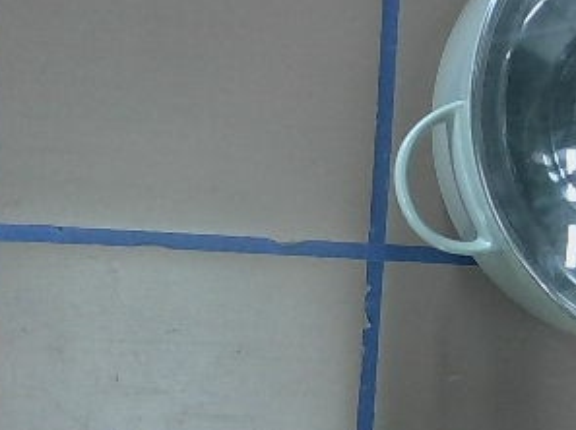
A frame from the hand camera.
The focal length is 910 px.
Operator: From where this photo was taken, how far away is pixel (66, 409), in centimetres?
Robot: ~54.4 cm
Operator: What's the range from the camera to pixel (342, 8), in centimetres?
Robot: ~53.2 cm
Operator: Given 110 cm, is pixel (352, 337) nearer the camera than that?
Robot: yes
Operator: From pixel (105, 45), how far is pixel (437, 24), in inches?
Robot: ~7.6 in
